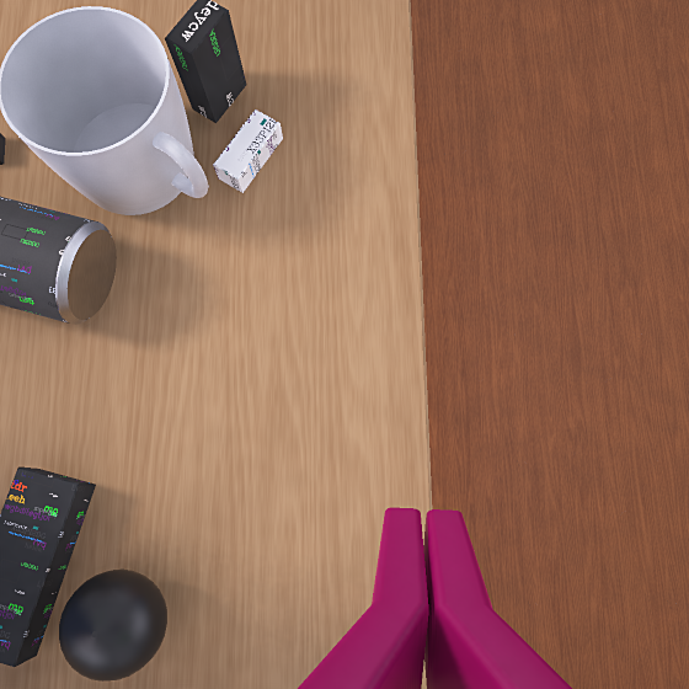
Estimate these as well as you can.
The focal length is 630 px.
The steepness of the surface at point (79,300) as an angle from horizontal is 90 degrees.
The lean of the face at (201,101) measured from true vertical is 0 degrees.
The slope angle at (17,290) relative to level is 53 degrees.
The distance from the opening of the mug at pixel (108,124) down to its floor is 8.3 centimeters.
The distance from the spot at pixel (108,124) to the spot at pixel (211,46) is 10.2 centimeters.
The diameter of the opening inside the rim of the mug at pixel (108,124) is 9.5 centimeters.
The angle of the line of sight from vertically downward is 14 degrees.
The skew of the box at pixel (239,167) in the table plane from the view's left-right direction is 57 degrees.
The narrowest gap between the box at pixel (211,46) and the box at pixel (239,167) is 2.7 centimeters.
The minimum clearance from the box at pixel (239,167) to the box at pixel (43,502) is 21.7 centimeters.
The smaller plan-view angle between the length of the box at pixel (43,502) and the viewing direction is 16 degrees.
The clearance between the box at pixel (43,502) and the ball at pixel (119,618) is 1.8 centimeters.
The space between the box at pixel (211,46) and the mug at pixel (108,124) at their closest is 0.8 centimeters.
